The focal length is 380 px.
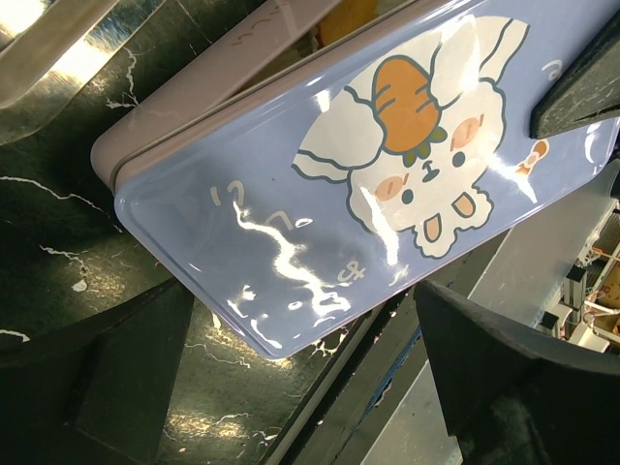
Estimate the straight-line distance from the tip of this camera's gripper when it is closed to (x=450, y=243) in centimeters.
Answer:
6.8

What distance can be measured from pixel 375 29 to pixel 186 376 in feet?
0.640

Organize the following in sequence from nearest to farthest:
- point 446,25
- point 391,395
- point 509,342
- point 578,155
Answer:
1. point 509,342
2. point 446,25
3. point 578,155
4. point 391,395

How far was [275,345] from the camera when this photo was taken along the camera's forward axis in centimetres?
16.8

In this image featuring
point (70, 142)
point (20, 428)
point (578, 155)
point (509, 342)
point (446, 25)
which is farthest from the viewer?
point (578, 155)

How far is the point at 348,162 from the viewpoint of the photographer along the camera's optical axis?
0.124 meters

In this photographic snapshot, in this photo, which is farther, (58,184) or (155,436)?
(58,184)

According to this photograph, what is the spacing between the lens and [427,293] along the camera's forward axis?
138 millimetres

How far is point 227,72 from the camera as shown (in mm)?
137

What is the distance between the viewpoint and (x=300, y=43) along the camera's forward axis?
14.1 centimetres

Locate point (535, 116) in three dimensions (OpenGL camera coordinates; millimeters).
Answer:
(83, 44, -138)

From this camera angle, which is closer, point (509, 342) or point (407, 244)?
point (509, 342)

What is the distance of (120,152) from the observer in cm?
12.5

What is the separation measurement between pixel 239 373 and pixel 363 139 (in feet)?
0.587

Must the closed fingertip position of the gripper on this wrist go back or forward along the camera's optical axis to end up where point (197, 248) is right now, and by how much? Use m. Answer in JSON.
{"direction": "back", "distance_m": 0.026}

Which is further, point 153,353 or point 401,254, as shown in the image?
point 401,254

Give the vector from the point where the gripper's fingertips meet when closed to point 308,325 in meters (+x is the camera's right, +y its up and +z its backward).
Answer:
(0.001, -0.020, -0.018)

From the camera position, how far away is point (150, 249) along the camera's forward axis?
0.386 feet

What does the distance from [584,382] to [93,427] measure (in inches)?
3.69

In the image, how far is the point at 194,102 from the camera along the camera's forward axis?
0.129 meters

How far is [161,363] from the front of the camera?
0.377ft

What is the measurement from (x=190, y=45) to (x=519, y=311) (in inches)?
24.62

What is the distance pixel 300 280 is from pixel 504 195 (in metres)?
0.095

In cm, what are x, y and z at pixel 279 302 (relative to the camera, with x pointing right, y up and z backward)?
(-1.3, -2.7, -15.2)

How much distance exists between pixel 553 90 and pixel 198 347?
0.203m

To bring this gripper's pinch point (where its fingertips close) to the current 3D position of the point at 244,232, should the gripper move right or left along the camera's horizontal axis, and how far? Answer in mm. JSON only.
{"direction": "left", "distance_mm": 20}

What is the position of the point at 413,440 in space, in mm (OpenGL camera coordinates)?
(133, -268, -491)
